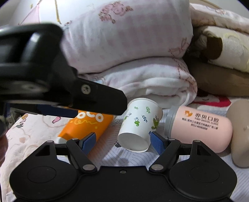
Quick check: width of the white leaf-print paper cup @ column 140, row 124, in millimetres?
55 millimetres
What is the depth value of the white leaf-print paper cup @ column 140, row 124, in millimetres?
169 millimetres
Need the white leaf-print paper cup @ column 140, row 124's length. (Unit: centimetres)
9.8 centimetres
